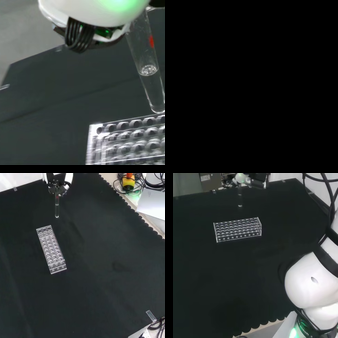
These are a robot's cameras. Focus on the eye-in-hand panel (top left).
I'd like to know which is nearer the camera: pixel column 69, row 78 or pixel column 21, row 39.
pixel column 69, row 78

Work out whether pixel column 9, row 127 or pixel column 37, row 43 is the more distant one.
pixel column 37, row 43

Tell me if pixel column 134, row 89 is farther away than pixel column 70, row 61.
no

Give an estimate of the distance between pixel column 134, row 89 and pixel column 38, row 85.
34.8 cm

Distance from pixel column 70, row 61 to pixel column 21, row 39?
93.8 cm

I'd like the distance from the camera to pixel column 38, row 85.
73.5 cm

